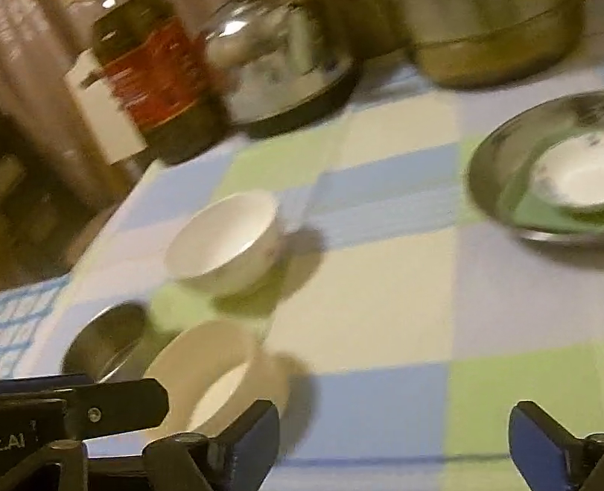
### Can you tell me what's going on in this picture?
A robot gripper is reaching over a table with a pastel checked tablecloth, where bowls, a metal dish, a shiny kettle-like container and a dark jar with a red label are set out.

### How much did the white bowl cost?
I can't tell its price from the photo.

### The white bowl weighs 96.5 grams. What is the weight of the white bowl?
The white bowl weighs 96.5 grams.

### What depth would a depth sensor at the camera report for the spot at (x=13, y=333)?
146.3 centimeters.

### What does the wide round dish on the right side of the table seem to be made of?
Shiny metal, perhaps steel

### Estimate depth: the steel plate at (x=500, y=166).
46.3 centimeters.

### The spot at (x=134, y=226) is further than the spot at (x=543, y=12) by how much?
24.7 centimeters.

